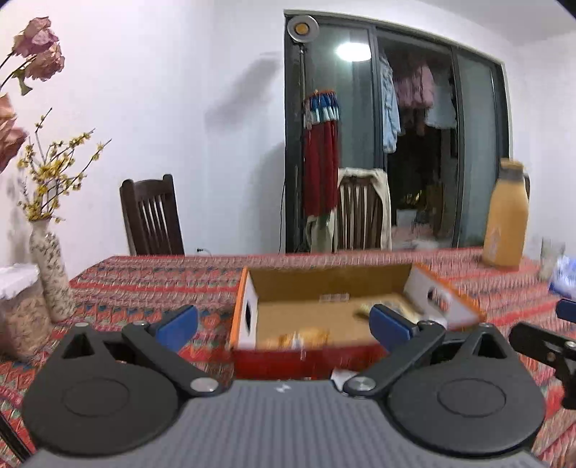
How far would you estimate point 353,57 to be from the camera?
1.84m

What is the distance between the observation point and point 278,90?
1779 mm

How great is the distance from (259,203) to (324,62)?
131.7cm

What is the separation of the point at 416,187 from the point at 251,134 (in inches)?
112.19

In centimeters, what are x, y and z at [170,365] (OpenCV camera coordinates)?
(-3.2, 3.5, 6.6)

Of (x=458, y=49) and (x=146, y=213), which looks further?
(x=458, y=49)

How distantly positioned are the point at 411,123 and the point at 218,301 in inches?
132.58

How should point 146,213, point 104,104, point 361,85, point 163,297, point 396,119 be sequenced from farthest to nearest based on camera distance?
point 396,119
point 361,85
point 146,213
point 104,104
point 163,297

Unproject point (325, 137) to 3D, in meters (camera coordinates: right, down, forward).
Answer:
(0.239, -0.604, 1.496)

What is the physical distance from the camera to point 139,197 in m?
0.87

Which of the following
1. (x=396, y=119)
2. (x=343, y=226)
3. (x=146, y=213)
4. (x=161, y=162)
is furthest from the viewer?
(x=396, y=119)

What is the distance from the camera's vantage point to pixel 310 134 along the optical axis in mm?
1514

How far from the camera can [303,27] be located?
127.9 centimetres

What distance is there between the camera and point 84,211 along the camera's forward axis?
1.934ft

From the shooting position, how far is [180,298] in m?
0.49

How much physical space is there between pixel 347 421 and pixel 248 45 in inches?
88.02

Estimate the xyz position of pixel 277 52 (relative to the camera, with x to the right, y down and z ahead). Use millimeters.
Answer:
(-55, -1435, 1691)

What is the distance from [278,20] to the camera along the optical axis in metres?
1.61

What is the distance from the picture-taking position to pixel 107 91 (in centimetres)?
61.1

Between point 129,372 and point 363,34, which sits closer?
point 129,372

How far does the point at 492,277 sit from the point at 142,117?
128.7 cm

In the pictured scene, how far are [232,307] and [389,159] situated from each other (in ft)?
11.53

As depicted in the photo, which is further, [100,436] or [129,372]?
[129,372]
